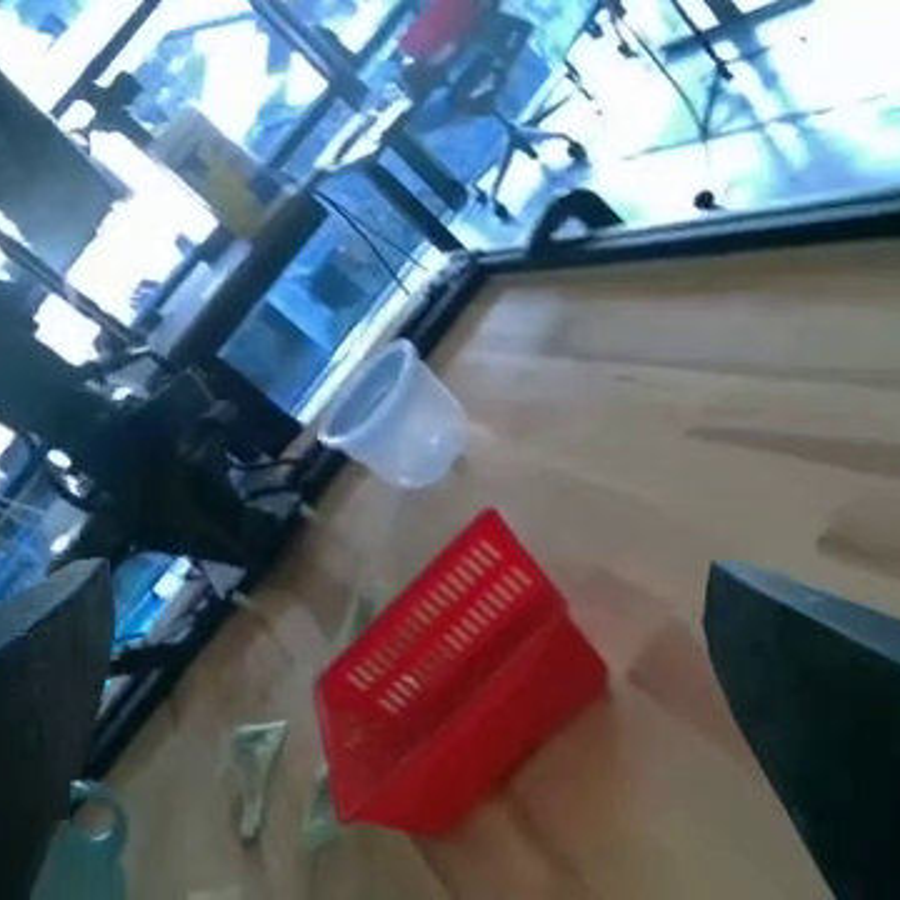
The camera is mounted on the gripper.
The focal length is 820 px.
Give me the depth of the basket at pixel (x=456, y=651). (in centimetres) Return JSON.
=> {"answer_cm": 47.2}
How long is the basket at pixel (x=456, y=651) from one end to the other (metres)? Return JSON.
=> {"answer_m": 0.165}
